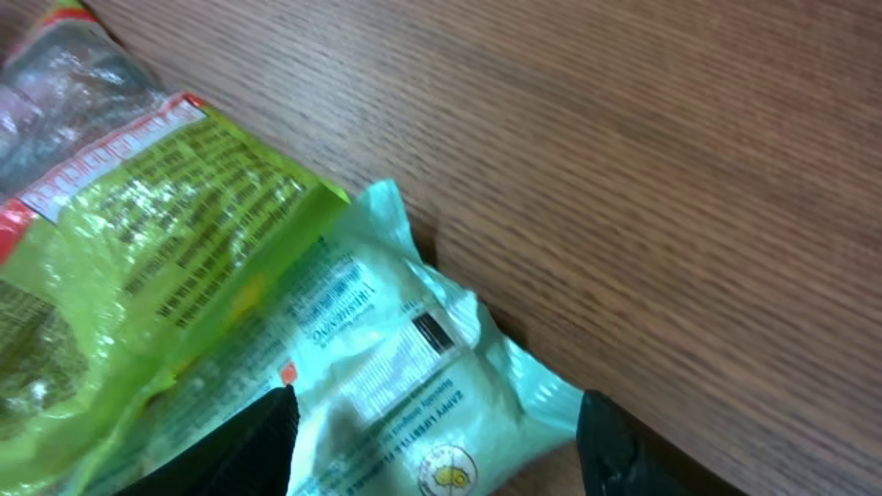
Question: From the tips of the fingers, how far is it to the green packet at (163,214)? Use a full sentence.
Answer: The distance from the fingertips to the green packet at (163,214) is 3.3 inches.

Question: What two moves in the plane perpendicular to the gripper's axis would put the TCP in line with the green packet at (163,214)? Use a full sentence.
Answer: To center the green packet at (163,214) on the tool axis, the gripper moves 2.7 inches left and 1.3 inches up.

